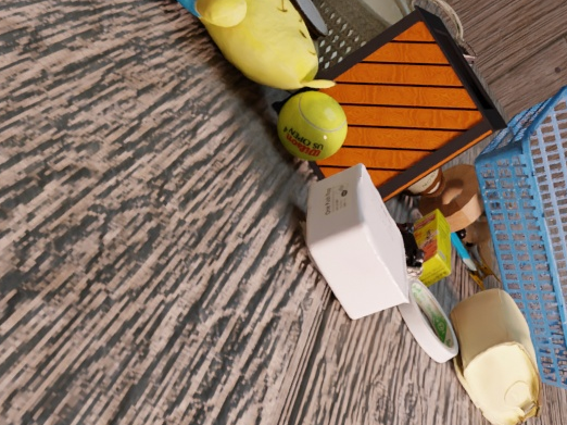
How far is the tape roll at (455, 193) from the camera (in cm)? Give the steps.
Edges: (457, 164), (457, 231)
Actual size: about 8.6 cm
Apparent size = 231 - 164 = 67 px
Focal length: about 1000 px
Distance from the camera = focal length * actual size / apparent size = 1000 * 8.6 / 67 = 128.4 cm
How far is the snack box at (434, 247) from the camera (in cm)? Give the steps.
Edges: (430, 212), (439, 281)
Actual size: about 8.0 cm
Apparent size = sqrt((439 - 430)^2 + (281 - 212)^2) = 70 px
Distance from the camera = focal length * actual size / apparent size = 1000 * 8.0 / 70 = 114.3 cm
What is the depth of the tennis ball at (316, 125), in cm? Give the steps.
Edges: (276, 125), (347, 125)
Actual size: about 6.7 cm
Apparent size = 347 - 276 = 71 px
Distance from the camera = focal length * actual size / apparent size = 1000 * 6.7 / 71 = 94.4 cm
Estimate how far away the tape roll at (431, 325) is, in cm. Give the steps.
Edges: (410, 281), (457, 354)
Actual size: about 8.8 cm
Apparent size = sqrt((457 - 410)^2 + (354 - 281)^2) = 87 px
Distance from the camera = focal length * actual size / apparent size = 1000 * 8.8 / 87 = 101.1 cm
